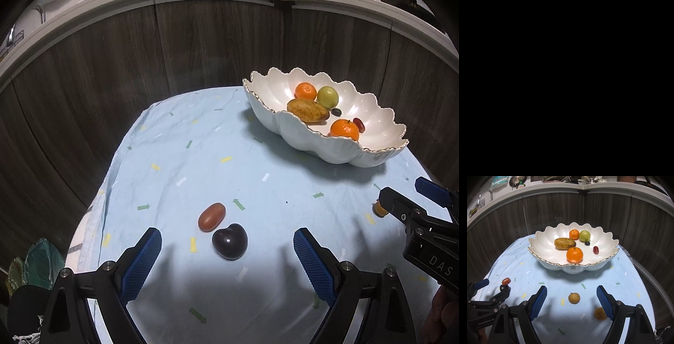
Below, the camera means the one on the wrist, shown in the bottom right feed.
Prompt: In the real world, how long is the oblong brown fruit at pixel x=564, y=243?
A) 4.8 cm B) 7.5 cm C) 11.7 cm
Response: B) 7.5 cm

